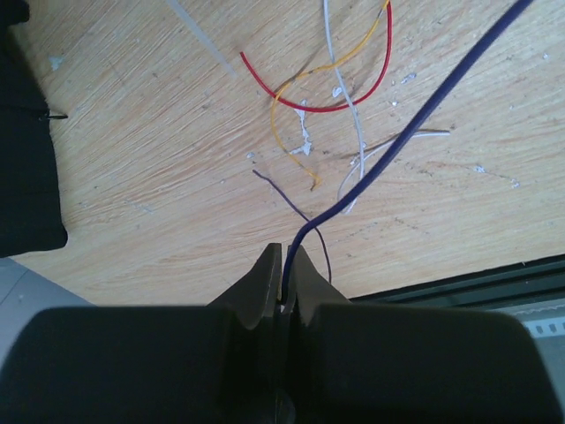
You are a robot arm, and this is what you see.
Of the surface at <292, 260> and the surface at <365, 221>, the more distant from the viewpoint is the surface at <365, 221>.
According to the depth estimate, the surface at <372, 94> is 19.8 cm from the camera.
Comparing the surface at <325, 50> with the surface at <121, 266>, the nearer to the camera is the surface at <325, 50>.
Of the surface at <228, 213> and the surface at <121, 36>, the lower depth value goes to the surface at <121, 36>.
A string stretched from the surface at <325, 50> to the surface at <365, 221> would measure 13.7 cm.
